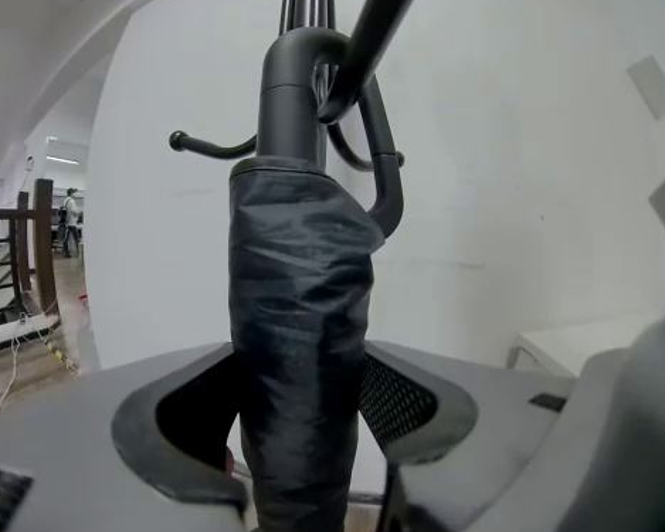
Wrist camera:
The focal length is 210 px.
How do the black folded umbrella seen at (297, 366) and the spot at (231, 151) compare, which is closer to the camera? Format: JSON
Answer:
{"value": "black folded umbrella seen at (297, 366)"}
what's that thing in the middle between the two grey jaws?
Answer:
a folded black umbrella
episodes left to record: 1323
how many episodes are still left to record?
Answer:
1323 episodes
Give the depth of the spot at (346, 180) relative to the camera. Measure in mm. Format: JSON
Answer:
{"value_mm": 429}
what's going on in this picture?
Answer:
a gripper's grey jaws are around a folded black umbrella hanging by its handle from a dark rack in front of a white wall, with a person far off in the room on the left.
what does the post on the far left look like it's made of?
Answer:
dark brown wood
